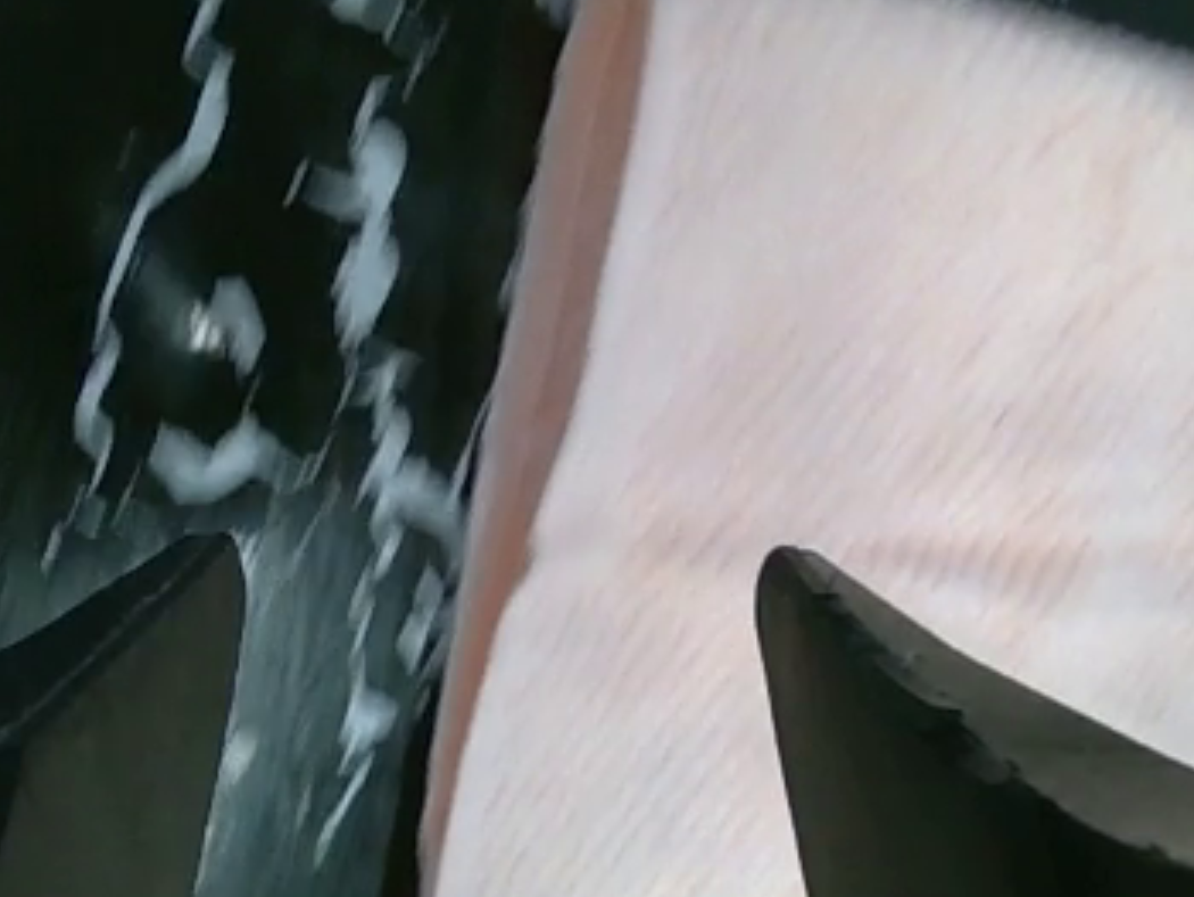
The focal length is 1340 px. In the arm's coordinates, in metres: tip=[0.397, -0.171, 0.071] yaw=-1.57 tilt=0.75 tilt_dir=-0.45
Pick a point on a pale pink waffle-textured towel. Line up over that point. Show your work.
Pale pink waffle-textured towel: pixel (1168, 370)
Spot straight below the gripper: (358, 469)
Gap right in the image ≈ 0.150 m
Gap up in the image ≈ 0.011 m
Image right, in the arm's axes = (cos(yaw), sin(yaw)) = (cos(-1.57), sin(-1.57)) = (0.001, -1.000)
Image up, in the arm's axes = (-sin(yaw), cos(yaw)) = (1.000, 0.001)
Move = gap right × image right + gap up × image up = 0.150 × (0.001, -1.000) + 0.011 × (1.000, 0.001) = (0.011, -0.150) m
New position = tip + move = (0.397, -0.171) + (0.011, -0.150) = (0.408, -0.321) m
Length of the move = √(0.011² + (-0.150)²) = 0.150 m
Lined up already (within 0.02 m)? 0.150 ≥ 0.02, so no
